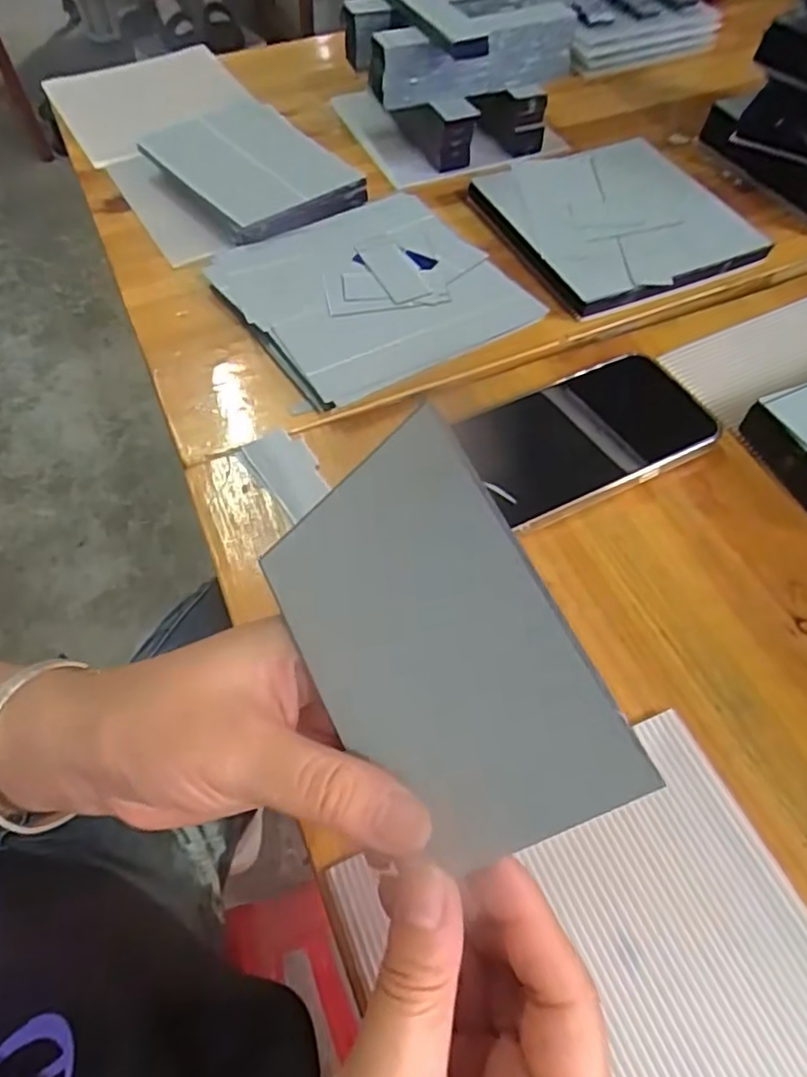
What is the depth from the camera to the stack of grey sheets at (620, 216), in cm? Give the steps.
Edges: (469, 185), (770, 248)
True size across the view ≈ 21.9 cm
Size in pixels = √((770 - 469)² + (248 - 185)²) = 308 px
Focal length ≈ 650 px
Depth = focal length × true size / size in pixels = 650 × 21.9 / 308 = 46.2 cm
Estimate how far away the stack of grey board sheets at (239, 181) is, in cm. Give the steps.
Edges: (139, 143), (366, 199)
True size across the view ≈ 17.6 cm
Size in pixels = √((366 - 139)² + (199 - 143)²) = 234 px
Depth = focal length × true size / size in pixels = 650 × 17.6 / 234 = 48.9 cm
